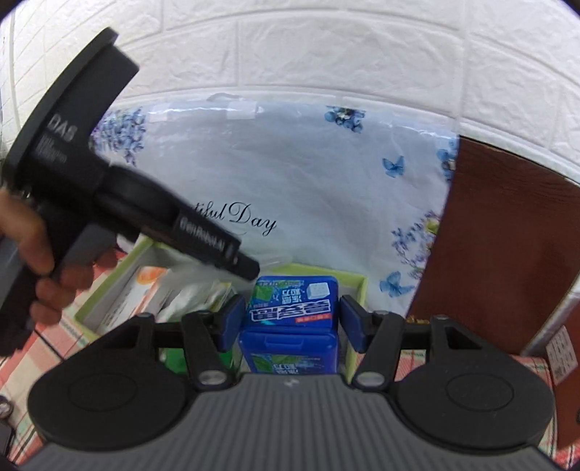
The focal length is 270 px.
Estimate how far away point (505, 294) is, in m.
0.22
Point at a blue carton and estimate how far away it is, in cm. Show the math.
Position in the image: (289, 334)
Edges: (243, 325), (336, 325)
Apparent size = 336 - 243 = 93 px
Actual size: about 4.2 cm
Depth = focal length * actual size / apparent size = 270 * 4.2 / 93 = 12.2 cm
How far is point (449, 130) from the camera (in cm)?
17.6
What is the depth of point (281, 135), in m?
0.22
